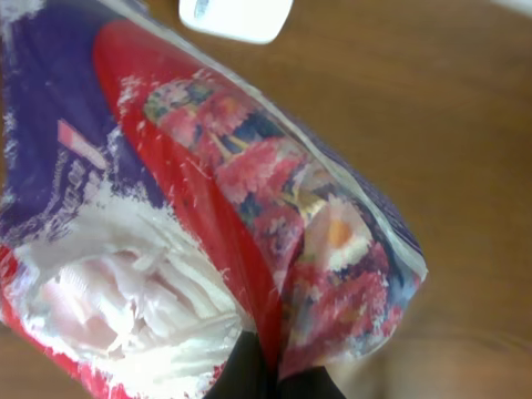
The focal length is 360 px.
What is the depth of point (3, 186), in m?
0.288
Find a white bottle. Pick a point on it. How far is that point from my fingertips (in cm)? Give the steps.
Where the fingertips would meet: pixel (275, 327), depth ≈ 9.5 cm
White bottle: pixel (241, 20), depth ≈ 31.6 cm
Ahead = object depth - fingertip depth = 31.6 - 9.5 = 22.1 cm
Right of the fingertips ≈ -3.3 cm
Down from the fingertips ≈ -19.3 cm
Straight-line distance = √(ahead² + right² + down²) = √(22.1² + (-3.3)² + (-19.3)²) = 29.5 cm
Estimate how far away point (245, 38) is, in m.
0.342
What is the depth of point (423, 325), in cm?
40.8
